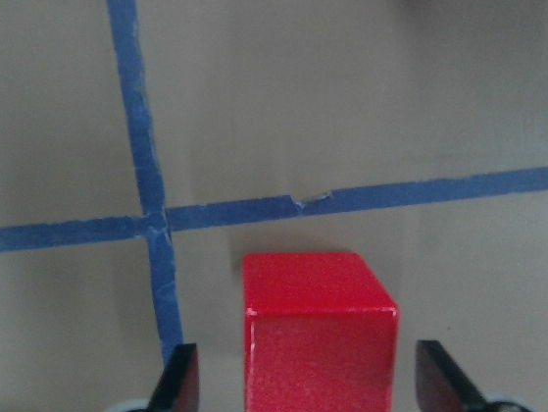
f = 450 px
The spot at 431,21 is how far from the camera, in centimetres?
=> The camera is separated from the spot at 431,21 by 20.0 centimetres.
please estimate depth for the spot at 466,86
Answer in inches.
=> Relative to the camera, the spot at 466,86 sits at a depth of 8.2 inches.
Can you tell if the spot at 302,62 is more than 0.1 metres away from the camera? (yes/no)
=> Yes
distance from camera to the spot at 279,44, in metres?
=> Measured from the camera, the spot at 279,44 is 0.198 metres away.
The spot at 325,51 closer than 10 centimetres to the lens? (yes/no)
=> No
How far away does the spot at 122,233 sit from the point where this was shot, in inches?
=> The camera is separated from the spot at 122,233 by 8.3 inches.
